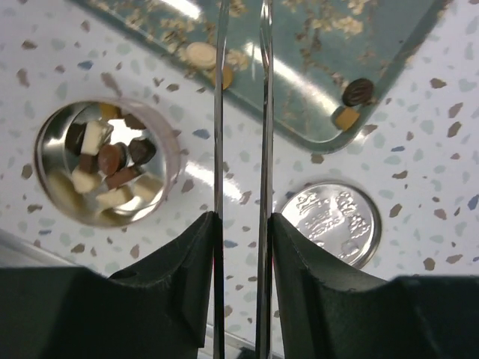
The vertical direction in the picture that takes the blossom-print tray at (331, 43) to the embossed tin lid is down.
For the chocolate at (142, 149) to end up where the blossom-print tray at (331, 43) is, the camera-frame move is 20.8 centimeters right, 11.6 centimeters up and 0.7 centimeters back.
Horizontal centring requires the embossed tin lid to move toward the left.
